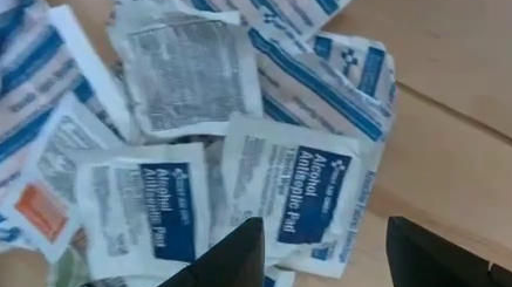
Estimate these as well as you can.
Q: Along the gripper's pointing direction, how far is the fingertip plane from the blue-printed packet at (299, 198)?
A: Around 3.2cm to go.
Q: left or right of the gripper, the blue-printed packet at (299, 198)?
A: Looks like left.
